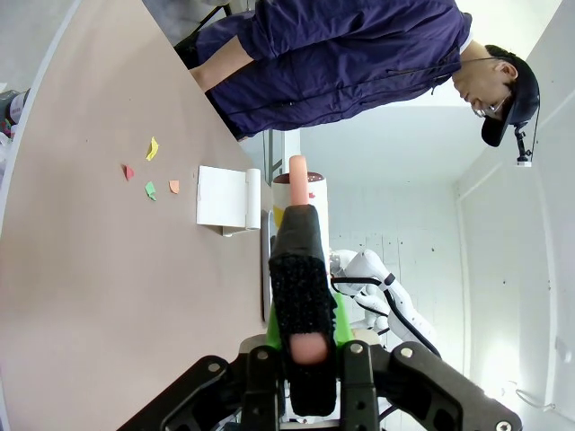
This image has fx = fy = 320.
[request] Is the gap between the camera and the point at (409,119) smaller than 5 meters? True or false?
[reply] True.
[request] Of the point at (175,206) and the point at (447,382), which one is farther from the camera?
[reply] The point at (175,206).
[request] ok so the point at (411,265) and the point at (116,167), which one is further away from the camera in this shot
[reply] The point at (411,265).
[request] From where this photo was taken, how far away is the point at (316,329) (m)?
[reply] Approximately 0.103 meters.
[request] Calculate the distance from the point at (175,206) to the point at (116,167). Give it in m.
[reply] Approximately 0.141 meters.
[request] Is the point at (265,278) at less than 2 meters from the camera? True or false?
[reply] True.
